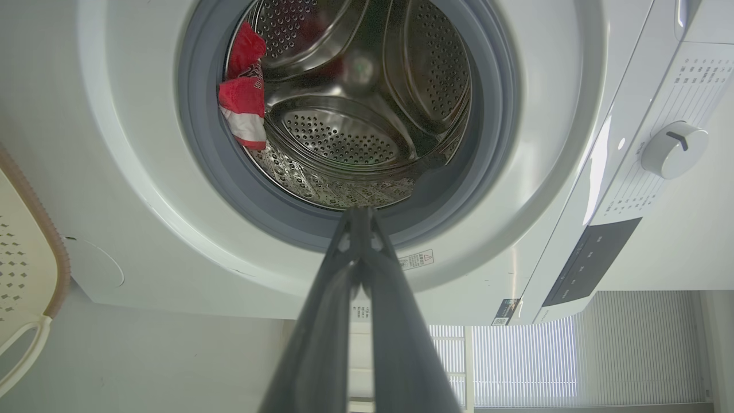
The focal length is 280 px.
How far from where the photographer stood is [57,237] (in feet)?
1.027

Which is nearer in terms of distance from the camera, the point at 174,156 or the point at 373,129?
the point at 174,156

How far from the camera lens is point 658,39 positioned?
0.226 m

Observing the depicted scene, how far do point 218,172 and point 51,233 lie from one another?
19.9 centimetres

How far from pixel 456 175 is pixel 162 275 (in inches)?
17.22

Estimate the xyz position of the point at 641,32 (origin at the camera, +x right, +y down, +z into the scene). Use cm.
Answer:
(23.2, -14.1, 22.3)

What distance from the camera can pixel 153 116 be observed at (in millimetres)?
299

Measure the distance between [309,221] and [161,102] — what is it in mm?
219

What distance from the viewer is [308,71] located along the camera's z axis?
62.7cm

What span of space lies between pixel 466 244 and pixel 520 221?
0.233 ft

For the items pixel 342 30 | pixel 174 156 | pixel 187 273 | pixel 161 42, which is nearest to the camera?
pixel 161 42

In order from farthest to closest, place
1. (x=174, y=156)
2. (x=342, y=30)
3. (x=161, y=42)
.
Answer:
1. (x=342, y=30)
2. (x=174, y=156)
3. (x=161, y=42)

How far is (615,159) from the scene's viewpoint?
0.939 feet

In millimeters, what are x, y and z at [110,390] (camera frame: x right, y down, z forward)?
(-502, 377, 532)

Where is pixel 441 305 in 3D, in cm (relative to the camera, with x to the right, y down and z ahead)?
(11.2, 15.5, 41.3)

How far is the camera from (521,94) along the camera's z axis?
26.9cm

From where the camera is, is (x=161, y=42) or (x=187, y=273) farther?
(x=187, y=273)

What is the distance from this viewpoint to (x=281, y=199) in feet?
1.331

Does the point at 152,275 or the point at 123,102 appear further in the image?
the point at 152,275

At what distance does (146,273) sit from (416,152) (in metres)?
0.586

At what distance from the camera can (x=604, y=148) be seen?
0.279 metres

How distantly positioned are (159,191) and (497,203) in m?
0.411

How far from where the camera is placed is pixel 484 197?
33.1 cm
